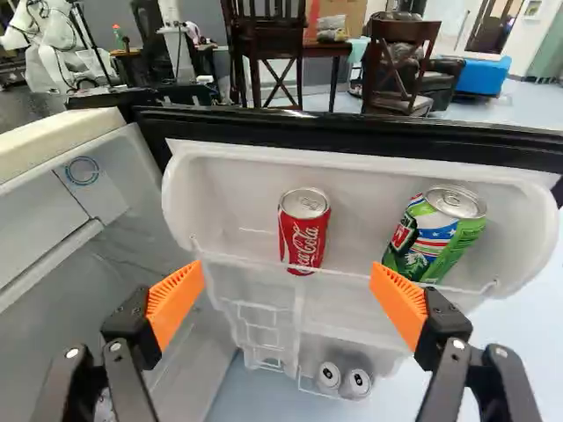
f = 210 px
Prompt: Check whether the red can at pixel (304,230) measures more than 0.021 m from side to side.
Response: yes

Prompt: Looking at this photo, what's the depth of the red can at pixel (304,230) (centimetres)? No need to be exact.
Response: Estimated at 21 cm.

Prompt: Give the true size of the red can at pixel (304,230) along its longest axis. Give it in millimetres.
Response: I'd put the red can at pixel (304,230) at 91 mm.

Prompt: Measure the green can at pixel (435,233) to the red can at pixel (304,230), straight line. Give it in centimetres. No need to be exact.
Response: 12 cm or so.

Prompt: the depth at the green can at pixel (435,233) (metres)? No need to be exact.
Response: Somewhere near 0.19 m.

